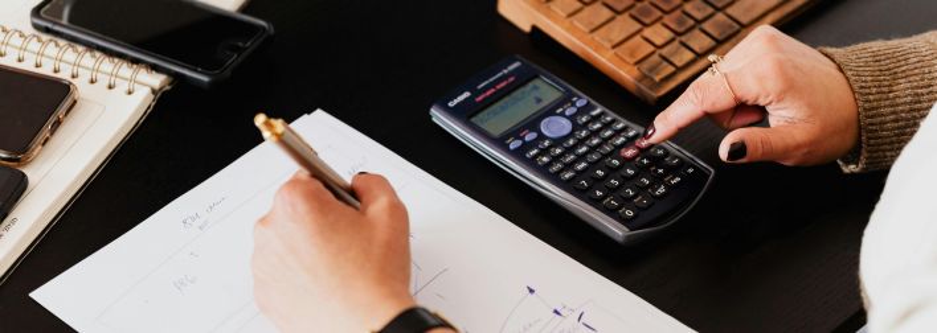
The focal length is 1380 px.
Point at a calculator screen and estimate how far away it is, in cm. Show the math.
Pixel: (516, 106)
Edges: (479, 126), (555, 87)
Apparent size = √((555 - 479)² + (126 - 87)²) = 85 px
True size ≈ 5.2 cm
Distance from the camera = focal length × true size / apparent size = 1380 × 5.2 / 85 = 84.4 cm
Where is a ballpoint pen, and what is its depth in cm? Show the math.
Pixel: (305, 156)
Edges: (257, 114), (360, 205)
Apparent size = √((360 - 257)² + (205 - 114)²) = 137 px
True size ≈ 7.1 cm
Distance from the camera = focal length × true size / apparent size = 1380 × 7.1 / 137 = 71.5 cm
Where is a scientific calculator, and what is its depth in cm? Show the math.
Pixel: (573, 151)
Edges: (457, 90), (687, 209)
Apparent size = √((687 - 457)² + (209 - 90)²) = 259 px
True size ≈ 15.5 cm
Distance from the camera = focal length × true size / apparent size = 1380 × 15.5 / 259 = 82.6 cm
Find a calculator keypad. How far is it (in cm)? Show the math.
Pixel: (614, 165)
Edges: (524, 138), (690, 200)
Apparent size = √((690 - 524)² + (200 - 138)²) = 177 px
True size ≈ 10.5 cm
Distance from the camera = focal length × true size / apparent size = 1380 × 10.5 / 177 = 81.9 cm
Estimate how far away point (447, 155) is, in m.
0.843
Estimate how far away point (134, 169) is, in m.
0.832
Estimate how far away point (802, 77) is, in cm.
82.0
